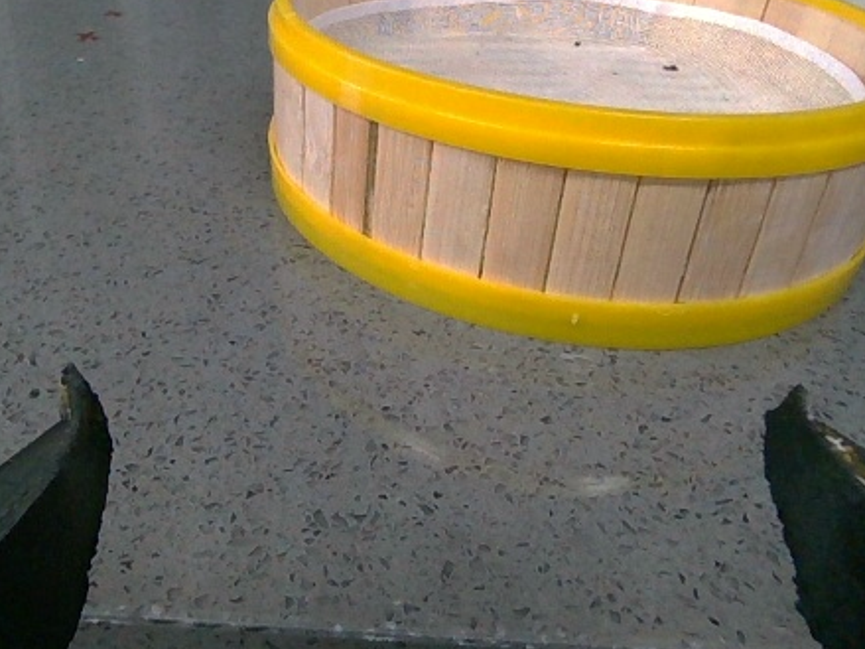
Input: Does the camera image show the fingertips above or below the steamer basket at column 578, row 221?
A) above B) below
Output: B) below
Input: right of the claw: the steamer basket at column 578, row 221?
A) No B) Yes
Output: B) Yes
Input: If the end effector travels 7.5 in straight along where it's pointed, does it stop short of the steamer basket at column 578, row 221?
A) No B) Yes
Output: A) No
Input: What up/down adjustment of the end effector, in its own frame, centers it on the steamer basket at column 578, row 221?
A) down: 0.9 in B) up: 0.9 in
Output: A) down: 0.9 in
